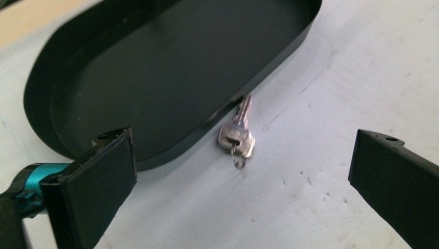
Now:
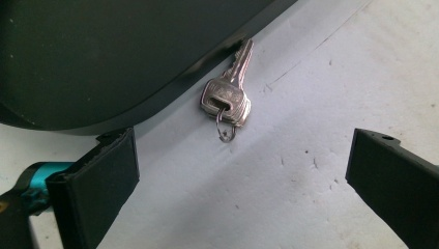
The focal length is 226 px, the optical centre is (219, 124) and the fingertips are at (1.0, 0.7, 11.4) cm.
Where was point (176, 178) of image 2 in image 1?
[203, 201]
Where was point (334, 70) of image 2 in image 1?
[313, 110]
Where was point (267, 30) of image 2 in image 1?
[260, 87]
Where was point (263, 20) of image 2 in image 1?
[257, 80]
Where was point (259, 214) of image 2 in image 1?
[271, 225]
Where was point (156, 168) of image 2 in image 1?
[187, 194]
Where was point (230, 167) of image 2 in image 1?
[244, 189]
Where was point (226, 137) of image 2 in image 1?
[239, 166]
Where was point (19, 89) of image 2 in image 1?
[82, 142]
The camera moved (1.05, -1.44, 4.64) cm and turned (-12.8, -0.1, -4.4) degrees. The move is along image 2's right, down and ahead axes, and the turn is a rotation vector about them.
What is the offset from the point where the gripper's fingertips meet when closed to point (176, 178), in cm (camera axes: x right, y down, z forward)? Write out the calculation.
In image 1: (203, 201)
Lens distortion: small
Corrected for the turn = (203, 201) rotated by (12.8, 0.1, 4.4) degrees = (200, 147)
Parallax in y = 147 - 178 = -31 px
Pixels from centre = 147 - 124 = 23 px
Depth = (focal length · move down - pixels from centre · move ahead) / parallax = (226 · (-1.44) - 23 · 4.64) / (-31) = (-325.44 - 106.72) / (-31) = -432.16 / (-31) = 13.9 cm
Right of the camera = (x - centre x) · depth / focal length = (176 - 219) · 13.9 / 226 = -2.6 cm
Down from the camera = (y - centre y) · depth / focal length = (178 - 124) · 13.9 / 226 = 3.3 cm
Offset = (right, down, depth) - fingertips = (-2.6, 3.3, 13.9) - (1.0, 0.7, 11.4) = (-3.6, 2.6, 2.5) cm
Between the fingers? no
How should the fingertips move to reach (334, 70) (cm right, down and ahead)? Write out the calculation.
In image 1: (313, 110)
Lens distortion: small, but the shift is too small to rely on once the turn is undone
Estimated depth ≈ 15.1 cm
Right of the camera = (x - centre x) · depth / focal length = (334 - 219) · 15.1 / 226 = 7.7 cm
Down from the camera = (y - centre y) · depth / focal length = (70 - 124) · 15.1 / 226 = -3.6 cm
Offset = (right, down, depth) - fingertips = (7.7, -3.6, 15.1) - (1.0, 0.7, 11.4) = (6.7, -4.3, 3.7) cm
Between the fingers? no
